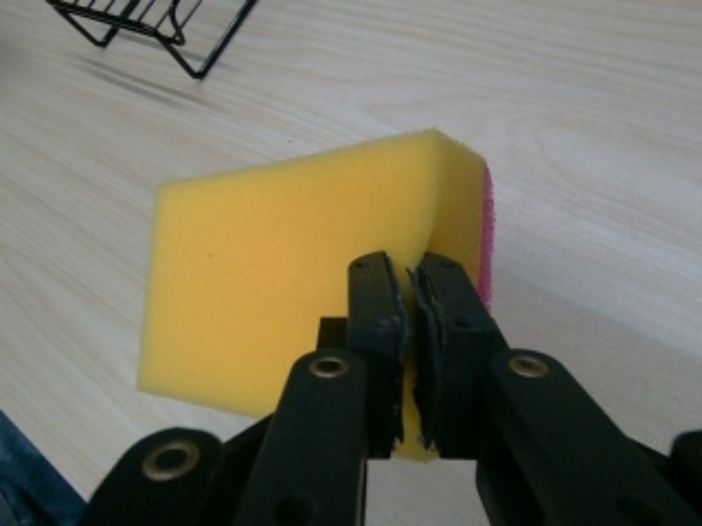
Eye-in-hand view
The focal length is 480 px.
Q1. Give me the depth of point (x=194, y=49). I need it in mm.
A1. 316

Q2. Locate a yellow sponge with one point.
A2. (x=312, y=264)

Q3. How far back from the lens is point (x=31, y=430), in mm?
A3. 253

